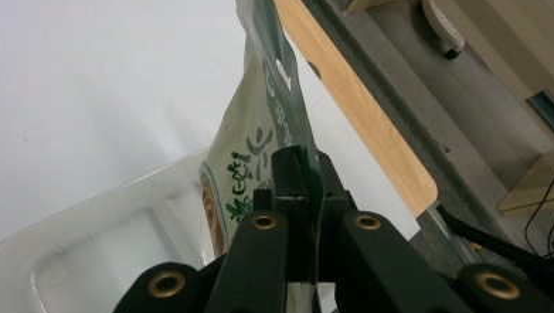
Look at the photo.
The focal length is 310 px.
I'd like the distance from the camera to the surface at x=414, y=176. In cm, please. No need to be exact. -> 44
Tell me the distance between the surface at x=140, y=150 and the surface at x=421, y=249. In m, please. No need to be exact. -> 1.13
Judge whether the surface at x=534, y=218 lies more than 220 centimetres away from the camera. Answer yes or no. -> No
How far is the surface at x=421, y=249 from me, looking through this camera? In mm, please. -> 1140
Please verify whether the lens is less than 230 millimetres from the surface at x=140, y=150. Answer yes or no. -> No
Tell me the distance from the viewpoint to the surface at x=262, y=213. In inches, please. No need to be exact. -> 3
